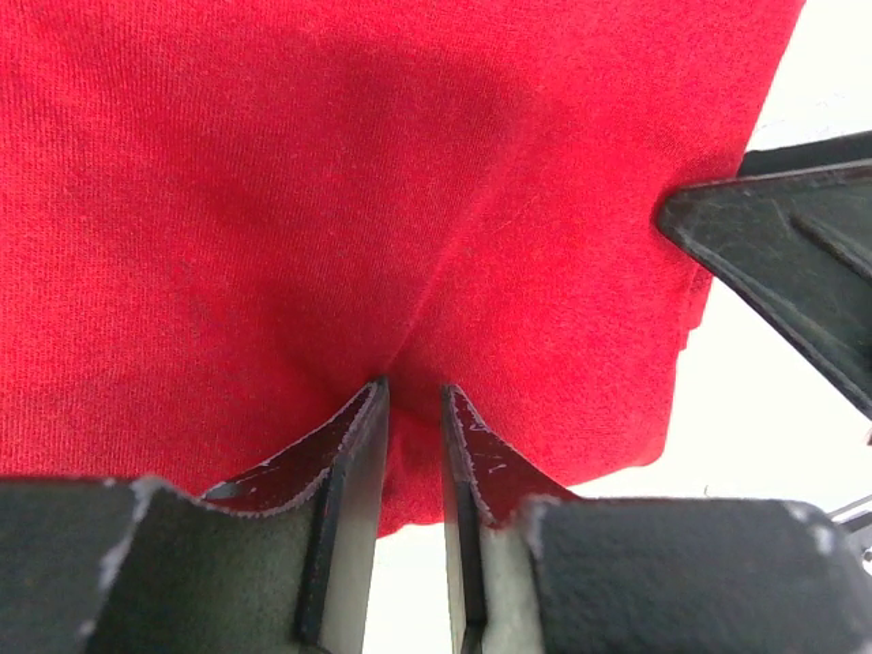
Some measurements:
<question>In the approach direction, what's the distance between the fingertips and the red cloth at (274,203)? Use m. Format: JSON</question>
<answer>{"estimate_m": 0.015}</answer>
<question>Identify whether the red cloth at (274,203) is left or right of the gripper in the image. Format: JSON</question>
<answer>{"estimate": "left"}</answer>
